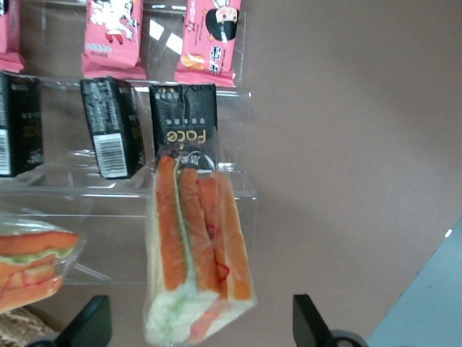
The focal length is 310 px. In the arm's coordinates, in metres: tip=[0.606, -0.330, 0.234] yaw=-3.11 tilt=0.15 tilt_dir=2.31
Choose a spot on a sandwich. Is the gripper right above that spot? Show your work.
Sandwich: pixel (196, 255)
Where the gripper would land: (204, 298)
Error right in the image ≈ -0.002 m
Error up in the image ≈ 0.022 m
Image right, in the arm's axes = (cos(yaw), sin(yaw)) = (cos(-3.11), sin(-3.11)) = (-1.000, -0.032)
Image up, in the arm's axes = (-sin(yaw), cos(yaw)) = (0.032, -1.000)
Move = error right · image right + error up · image up = -0.002 · (-1.000, -0.032) + 0.022 · (0.032, -1.000) = (0.003, -0.022) m
New position = tip + move = (0.606, -0.330) + (0.003, -0.022) = (0.609, -0.352) m
Distance to move = √(0.003² + (-0.022)²) = 0.022 m
Lined up (within 0.02 m)? 0.022 ≥ 0.02, so no
